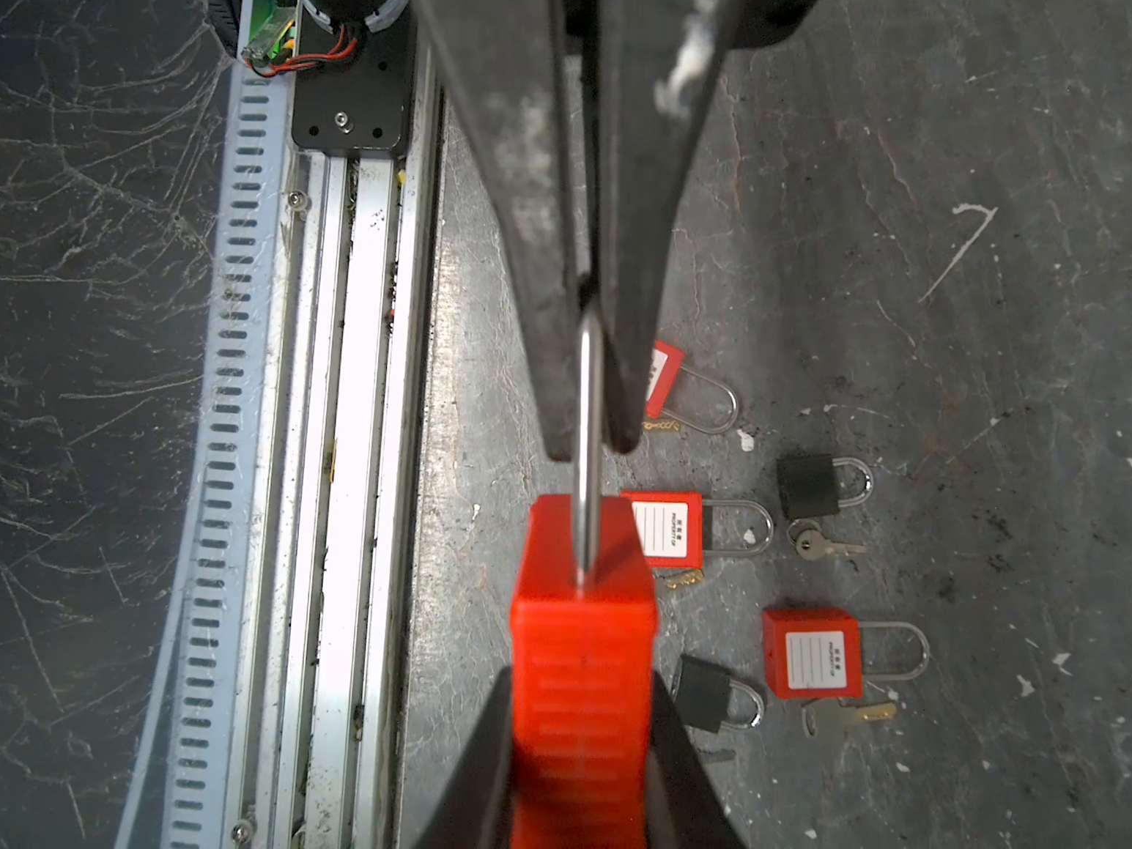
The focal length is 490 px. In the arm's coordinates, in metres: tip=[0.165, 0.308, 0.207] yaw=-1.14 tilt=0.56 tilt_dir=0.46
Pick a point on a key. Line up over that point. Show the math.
Key: at (830, 718)
Going straight down, the gripper lands at: (573, 692)
Gap right in the picture ≈ 0.141 m
Gap up in the picture ≈ -0.097 m
Picture right, in the arm's axes = (cos(yaw), sin(yaw)) = (cos(-1.14), sin(-1.14)) = (0.418, -0.909)
Picture up, in the arm's axes = (-sin(yaw), cos(yaw)) = (0.909, 0.418)
Move = gap right * picture right + gap up * picture up = 0.141 * (0.418, -0.909) + (-0.097) * (0.909, 0.418) = (-0.029, -0.169) m
New position = tip + move = (0.165, 0.308) + (-0.029, -0.169) = (0.136, 0.139) m
Distance to move = sqrt((-0.029)^2 + (-0.169)^2) = 0.171 m
Lined up to begin with (within 0.02 m)? 0.171 >= 0.02, so no
